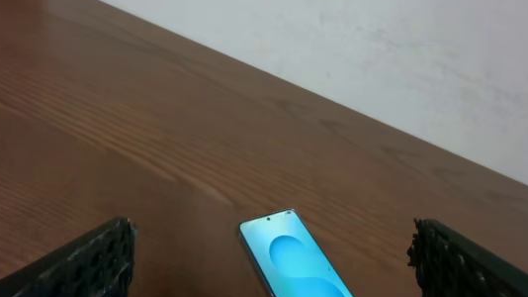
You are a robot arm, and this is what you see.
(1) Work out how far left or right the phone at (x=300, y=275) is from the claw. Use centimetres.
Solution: 2.4 centimetres to the right
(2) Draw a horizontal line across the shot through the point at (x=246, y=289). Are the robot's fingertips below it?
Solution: no
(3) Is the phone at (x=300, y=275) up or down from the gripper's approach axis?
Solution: down
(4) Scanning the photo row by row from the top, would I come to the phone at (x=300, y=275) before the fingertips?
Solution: no
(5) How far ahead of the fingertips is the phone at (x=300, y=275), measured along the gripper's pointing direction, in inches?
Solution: 4.6 inches
